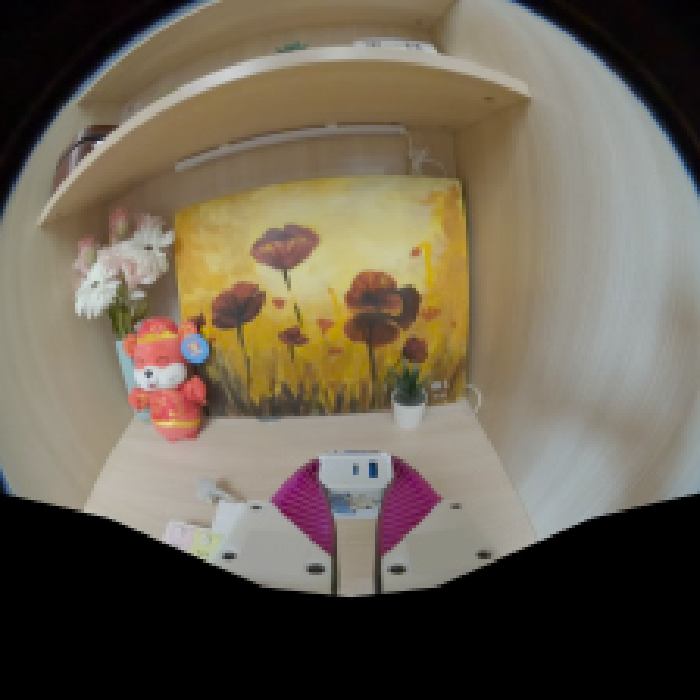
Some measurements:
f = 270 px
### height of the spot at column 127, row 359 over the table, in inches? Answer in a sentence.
Measured up from the table, the spot at column 127, row 359 is at 6.5 inches.

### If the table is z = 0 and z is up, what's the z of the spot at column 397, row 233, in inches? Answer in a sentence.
The spot at column 397, row 233 is 11.9 inches above the table.

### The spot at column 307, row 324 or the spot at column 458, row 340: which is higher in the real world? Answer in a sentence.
The one that's higher is the spot at column 307, row 324.

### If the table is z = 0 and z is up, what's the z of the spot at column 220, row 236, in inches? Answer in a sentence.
Relative to the table, the height of the spot at column 220, row 236 is 13.1 inches.

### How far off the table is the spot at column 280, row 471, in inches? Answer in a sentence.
The spot at column 280, row 471 is 0.0 inches above the table.

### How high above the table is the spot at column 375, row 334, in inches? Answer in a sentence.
Relative to the table, the height of the spot at column 375, row 334 is 5.8 inches.

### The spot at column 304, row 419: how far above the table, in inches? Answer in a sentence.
Measured up from the table, the spot at column 304, row 419 is at 0.0 inches.

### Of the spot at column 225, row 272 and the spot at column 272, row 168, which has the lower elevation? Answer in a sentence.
The one that's lower is the spot at column 225, row 272.

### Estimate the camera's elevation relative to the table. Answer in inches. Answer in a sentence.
The camera is 13.3 inches above the table.

